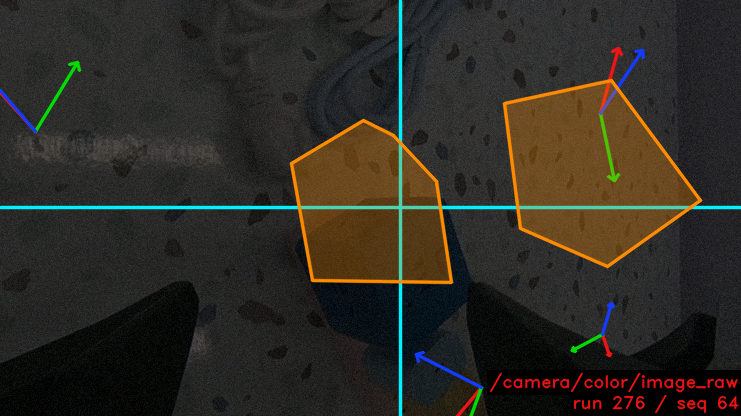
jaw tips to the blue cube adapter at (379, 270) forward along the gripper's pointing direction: 42 mm.
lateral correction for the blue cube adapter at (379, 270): Right.
